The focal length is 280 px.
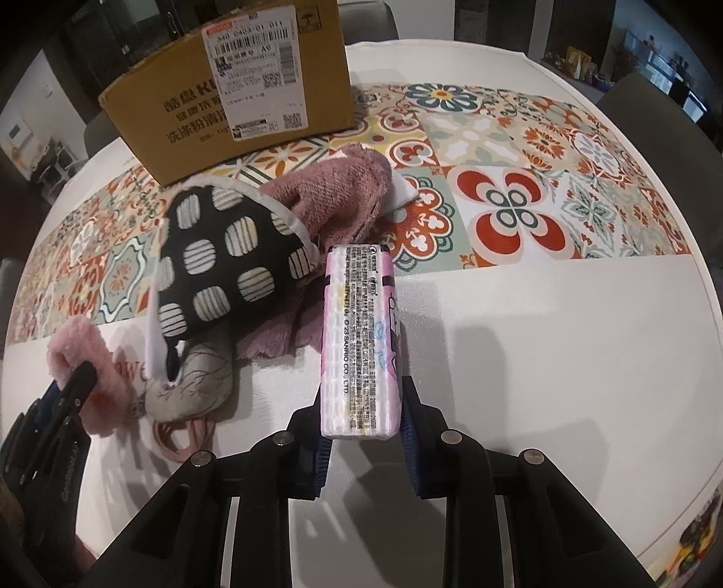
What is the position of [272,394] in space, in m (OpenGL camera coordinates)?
(-0.053, -0.047, -0.148)

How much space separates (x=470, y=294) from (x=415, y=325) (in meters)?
0.04

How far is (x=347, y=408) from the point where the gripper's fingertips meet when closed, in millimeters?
53

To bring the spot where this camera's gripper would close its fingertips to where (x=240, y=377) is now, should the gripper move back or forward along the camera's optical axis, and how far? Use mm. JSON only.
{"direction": "forward", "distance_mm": 24}

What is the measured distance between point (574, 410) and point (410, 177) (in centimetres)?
20.1

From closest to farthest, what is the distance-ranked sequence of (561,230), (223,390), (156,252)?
(223,390) → (561,230) → (156,252)

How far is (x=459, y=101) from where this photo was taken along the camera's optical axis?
0.806 ft

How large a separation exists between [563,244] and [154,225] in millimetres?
372

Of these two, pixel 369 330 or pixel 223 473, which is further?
pixel 369 330

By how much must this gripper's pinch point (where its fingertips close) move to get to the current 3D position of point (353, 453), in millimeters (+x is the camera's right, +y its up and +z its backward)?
(-8, -38, -4)

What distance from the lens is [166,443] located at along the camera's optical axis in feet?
0.43

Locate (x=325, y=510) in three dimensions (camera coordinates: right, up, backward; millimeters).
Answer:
(-22, -107, -122)

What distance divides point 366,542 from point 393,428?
9.9 cm

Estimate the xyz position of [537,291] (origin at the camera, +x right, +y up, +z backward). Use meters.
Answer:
(0.111, 0.013, -0.155)

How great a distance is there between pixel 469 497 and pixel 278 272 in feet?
0.37

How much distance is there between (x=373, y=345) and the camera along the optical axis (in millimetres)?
86

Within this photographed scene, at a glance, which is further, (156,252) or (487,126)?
(487,126)

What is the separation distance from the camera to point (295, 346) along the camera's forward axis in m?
0.16

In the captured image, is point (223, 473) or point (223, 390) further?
point (223, 390)

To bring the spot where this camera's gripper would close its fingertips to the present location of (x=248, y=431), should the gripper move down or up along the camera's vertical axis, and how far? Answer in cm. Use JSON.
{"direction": "down", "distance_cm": 3.3}

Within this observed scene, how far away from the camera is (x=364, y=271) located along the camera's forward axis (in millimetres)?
97

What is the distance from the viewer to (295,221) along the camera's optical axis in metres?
0.12

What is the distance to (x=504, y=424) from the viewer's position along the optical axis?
0.427 feet

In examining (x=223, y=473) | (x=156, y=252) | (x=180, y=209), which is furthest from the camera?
(x=156, y=252)

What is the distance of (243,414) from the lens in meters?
0.14

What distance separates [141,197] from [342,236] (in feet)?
0.99

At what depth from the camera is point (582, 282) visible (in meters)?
0.15
